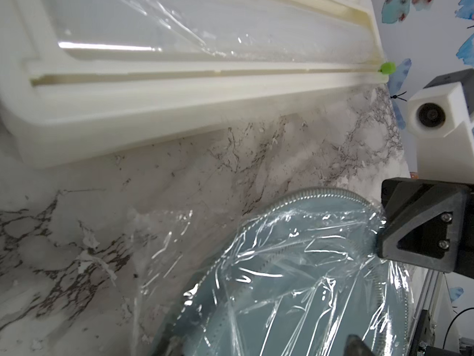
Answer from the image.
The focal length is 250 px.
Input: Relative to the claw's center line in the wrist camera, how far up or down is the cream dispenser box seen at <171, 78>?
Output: 3.4 inches up
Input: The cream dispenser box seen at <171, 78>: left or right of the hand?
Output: left
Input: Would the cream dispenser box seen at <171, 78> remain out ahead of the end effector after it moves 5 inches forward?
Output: nope
